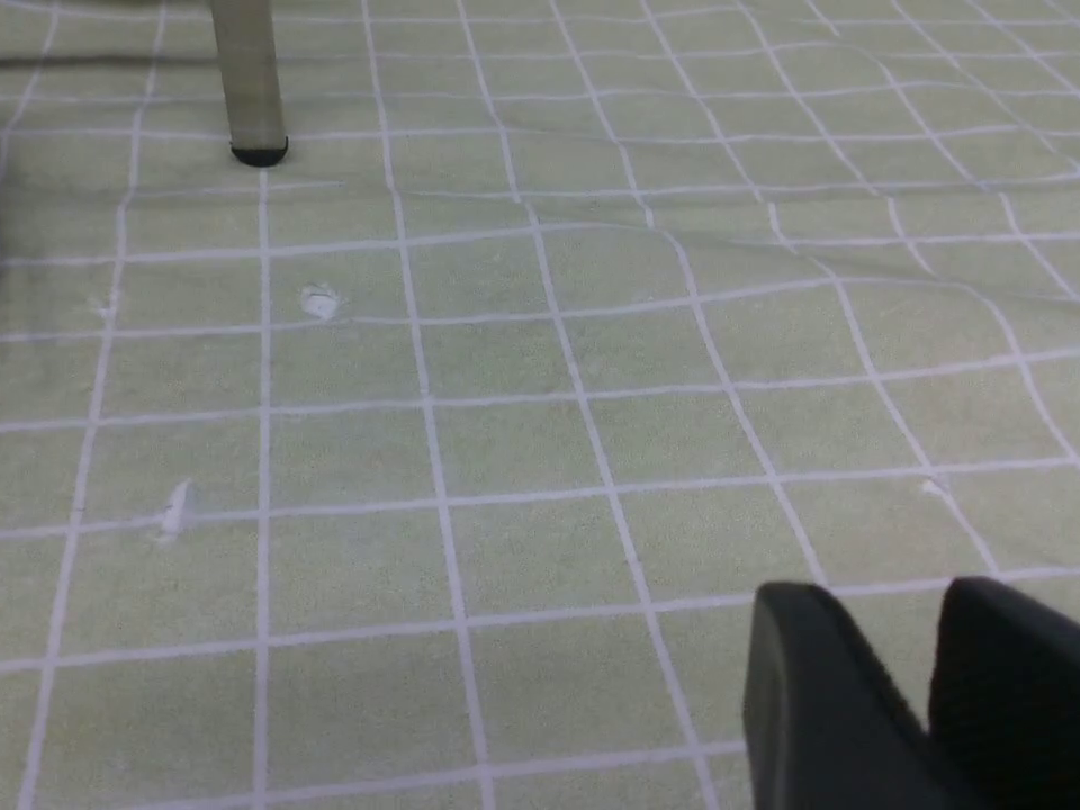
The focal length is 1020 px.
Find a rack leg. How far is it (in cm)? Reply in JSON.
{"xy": [250, 80], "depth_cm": 38.8}
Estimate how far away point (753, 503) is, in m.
0.282
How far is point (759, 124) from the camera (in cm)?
45.8
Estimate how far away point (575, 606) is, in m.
0.257
